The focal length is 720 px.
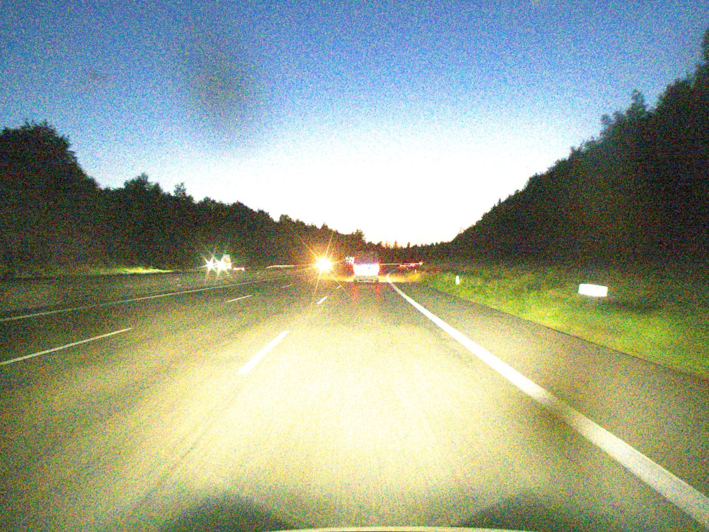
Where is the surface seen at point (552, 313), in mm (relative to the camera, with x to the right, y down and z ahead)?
(5587, 1277, 20009)

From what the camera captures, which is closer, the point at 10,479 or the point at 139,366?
the point at 10,479

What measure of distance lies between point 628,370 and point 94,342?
9693 millimetres

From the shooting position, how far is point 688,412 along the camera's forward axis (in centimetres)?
771

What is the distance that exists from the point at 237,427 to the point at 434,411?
7.02 ft

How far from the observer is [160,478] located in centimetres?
527

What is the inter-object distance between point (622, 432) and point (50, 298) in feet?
69.2

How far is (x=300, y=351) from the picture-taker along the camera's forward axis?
13.0 m

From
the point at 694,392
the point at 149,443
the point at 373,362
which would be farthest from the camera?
the point at 373,362

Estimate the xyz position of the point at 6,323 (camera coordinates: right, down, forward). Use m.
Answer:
(-8.54, 1.34, 17.82)

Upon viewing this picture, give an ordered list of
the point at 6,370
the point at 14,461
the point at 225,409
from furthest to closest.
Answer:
the point at 6,370, the point at 225,409, the point at 14,461

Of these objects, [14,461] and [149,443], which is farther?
[149,443]

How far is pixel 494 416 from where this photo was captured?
298 inches

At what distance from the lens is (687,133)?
125ft

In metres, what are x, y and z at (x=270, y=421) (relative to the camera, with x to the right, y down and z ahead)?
(-0.83, 1.46, 7.10)

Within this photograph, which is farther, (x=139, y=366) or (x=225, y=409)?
(x=139, y=366)

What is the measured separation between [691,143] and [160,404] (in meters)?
38.1

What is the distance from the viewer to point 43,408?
25.2 ft

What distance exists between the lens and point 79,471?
17.7 ft

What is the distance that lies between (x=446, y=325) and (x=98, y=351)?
9424 mm

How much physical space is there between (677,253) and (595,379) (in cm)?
1525

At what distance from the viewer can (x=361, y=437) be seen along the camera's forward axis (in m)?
6.46

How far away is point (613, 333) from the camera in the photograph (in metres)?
14.9
